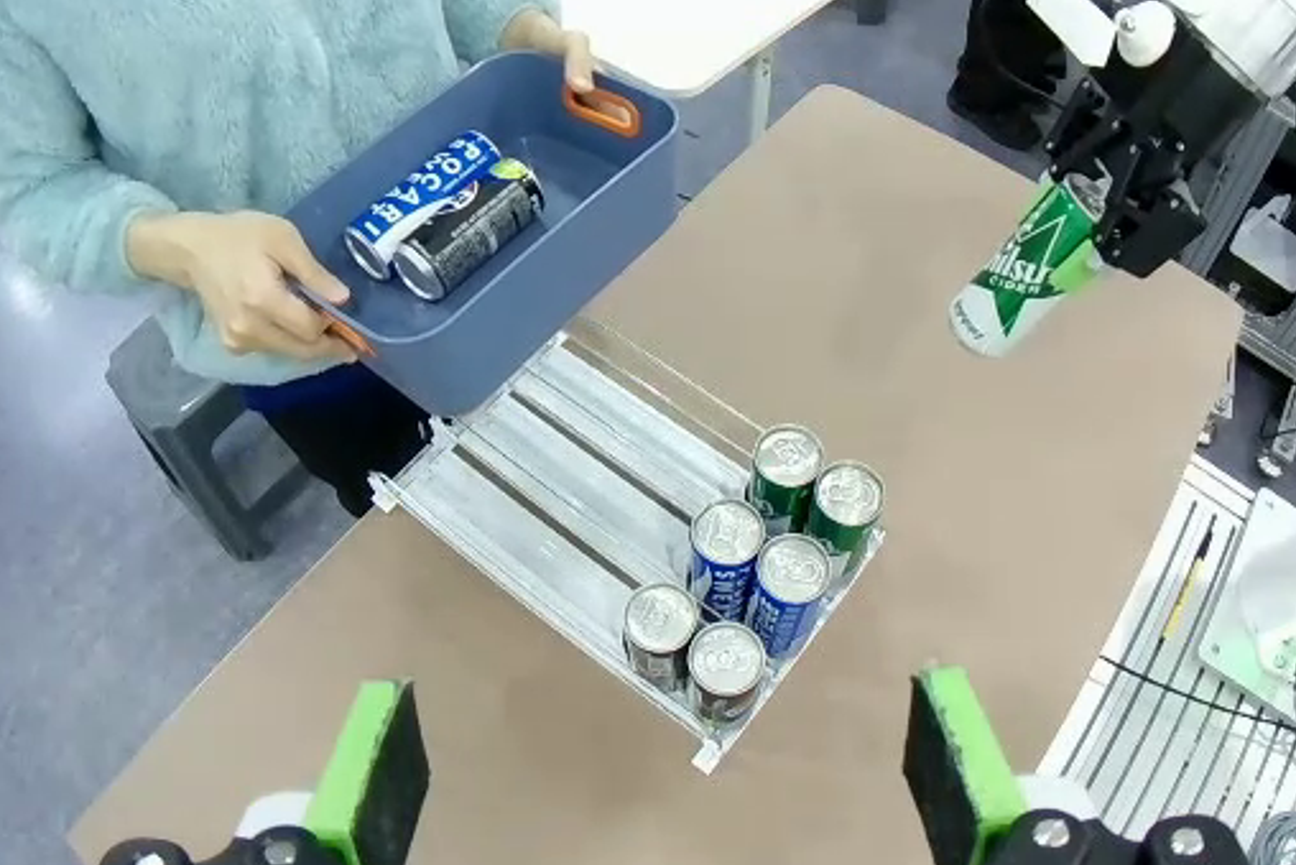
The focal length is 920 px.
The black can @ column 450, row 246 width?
47 millimeters.
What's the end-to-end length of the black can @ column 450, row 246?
123 millimeters.
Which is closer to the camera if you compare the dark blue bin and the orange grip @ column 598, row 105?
The dark blue bin.
